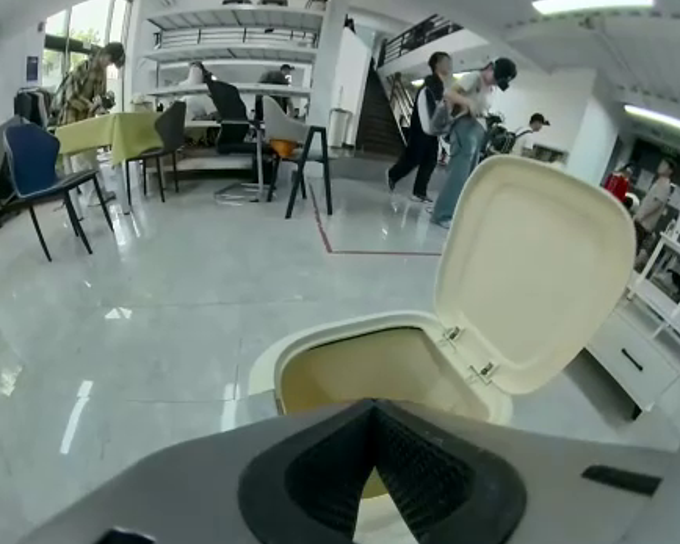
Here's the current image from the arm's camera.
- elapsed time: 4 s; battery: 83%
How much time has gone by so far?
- 4 seconds have gone by.
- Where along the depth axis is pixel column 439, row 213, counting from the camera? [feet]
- approx. 6.6 feet
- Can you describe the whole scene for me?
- An open cream bin with its lid flipped up sits in front of a dark gripper on a glossy floor. Behind it are chairs, a table with a yellow-green cloth, and white shelves. Several people are walking or working around the large, bright room.
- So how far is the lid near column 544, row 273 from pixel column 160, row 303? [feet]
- approx. 3.7 feet
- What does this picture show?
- A dark gripper is positioned over an open cream-colored bin with a hinged lid, in a bright room with several people in the background.
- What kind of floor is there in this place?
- A shiny, light grey floor
